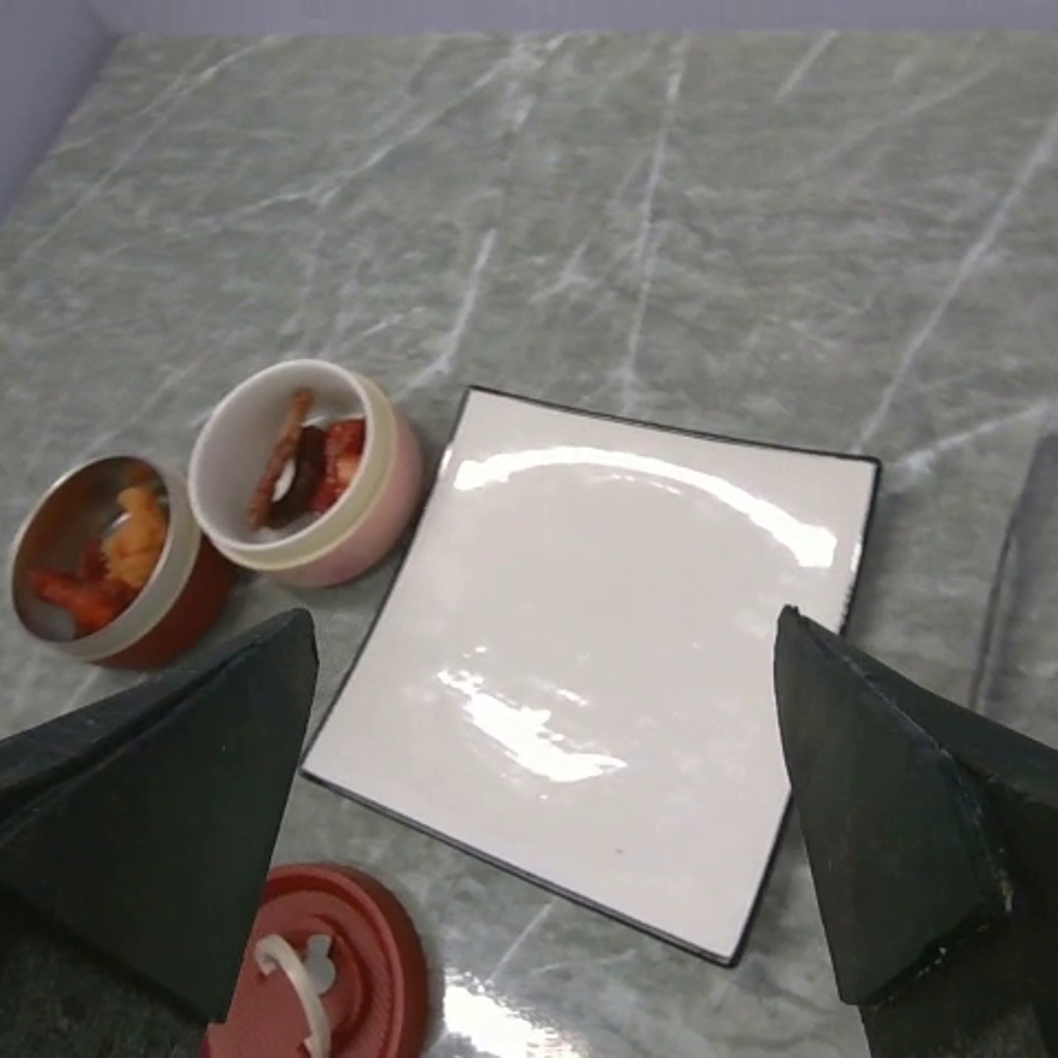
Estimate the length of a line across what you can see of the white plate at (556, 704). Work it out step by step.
Physical size ≈ 21.1 cm
Edge pixels: (517, 871), (670, 430)
Size in pixels = sqrt((670 - 517)^2 + (871 - 430)^2) = 467 px
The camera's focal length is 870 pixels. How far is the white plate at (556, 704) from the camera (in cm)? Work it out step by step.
Distance = focal length * physical size / size in pixels = 870 * 21.1 / 467 = 39.3 cm
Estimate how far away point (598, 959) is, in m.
0.355
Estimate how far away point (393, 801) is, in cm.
38.7
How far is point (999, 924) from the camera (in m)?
0.070
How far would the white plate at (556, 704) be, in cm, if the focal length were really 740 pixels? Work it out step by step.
Distance = focal length * physical size / size in pixels = 740 * 21.1 / 467 = 33.4 cm
